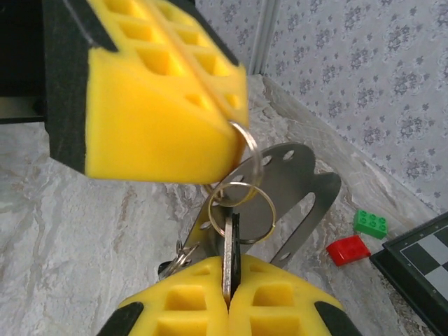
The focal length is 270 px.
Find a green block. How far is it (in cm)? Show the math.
Pixel: (367, 223)
Edge pixels: (367, 233), (374, 214)
Apparent size = √((374 − 367)² + (233 − 214)²) = 20 px
Actual size ≈ 3.6 cm
Distance = focal length × actual size ÷ apparent size = 270 × 3.6 ÷ 20 = 48.6 cm
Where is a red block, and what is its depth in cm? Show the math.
Pixel: (347, 250)
Edge pixels: (331, 255), (364, 244)
Apparent size = √((364 − 331)² + (255 − 244)²) = 35 px
Actual size ≈ 5.5 cm
Distance = focal length × actual size ÷ apparent size = 270 × 5.5 ÷ 35 = 42.4 cm
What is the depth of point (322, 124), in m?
0.699
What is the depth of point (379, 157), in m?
0.621
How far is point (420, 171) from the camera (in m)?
0.551
